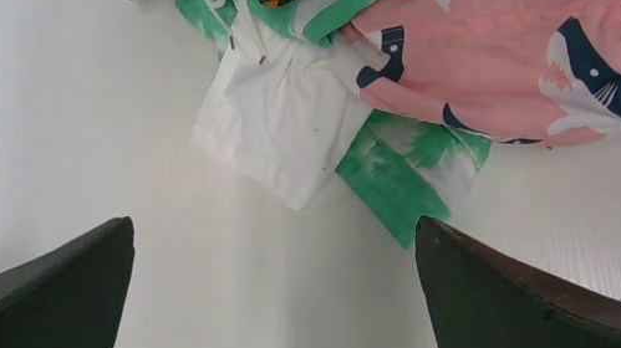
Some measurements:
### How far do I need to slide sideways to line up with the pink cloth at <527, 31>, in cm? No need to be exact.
Right 13cm.

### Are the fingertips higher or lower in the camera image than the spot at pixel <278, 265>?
Higher.

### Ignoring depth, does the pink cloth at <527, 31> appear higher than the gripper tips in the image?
Yes.

